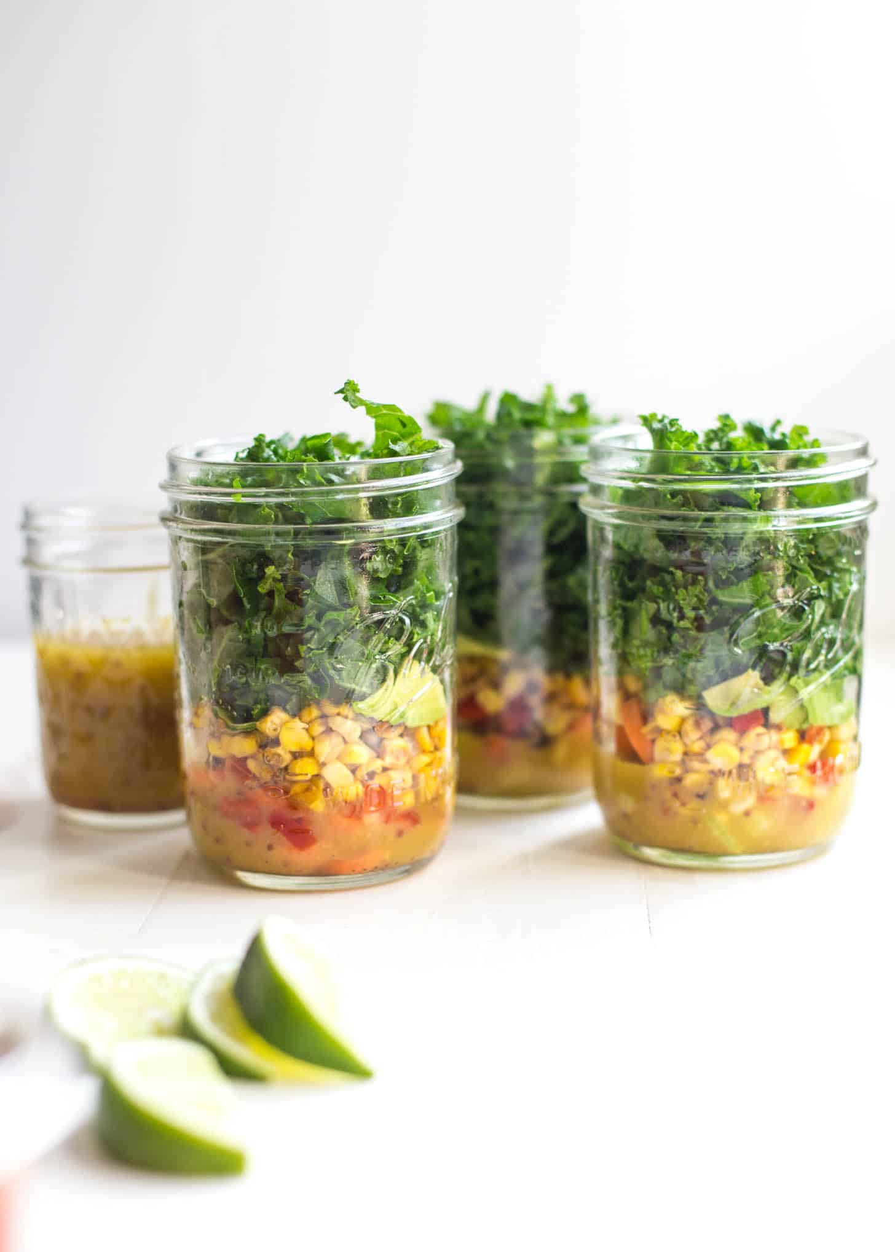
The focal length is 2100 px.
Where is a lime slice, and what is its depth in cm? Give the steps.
Location: (292, 999)
Edges: (256, 934), (360, 1077)
Apparent size = √((360 - 256)² + (1077 - 934)²) = 177 px
True size ≈ 4.6 cm
Depth = focal length × true size / apparent size = 2100 × 4.6 / 177 = 54.6 cm
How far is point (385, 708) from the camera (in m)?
0.633
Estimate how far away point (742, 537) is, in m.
0.631
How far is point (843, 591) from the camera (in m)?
0.645
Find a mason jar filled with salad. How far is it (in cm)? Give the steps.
Location: (317, 649)
Edges: (317, 885), (347, 382)
Apparent size = √((347 - 317)² + (885 - 382)²) = 504 px
True size ≈ 15.2 cm
Depth = focal length × true size / apparent size = 2100 × 15.2 / 504 = 63.3 cm
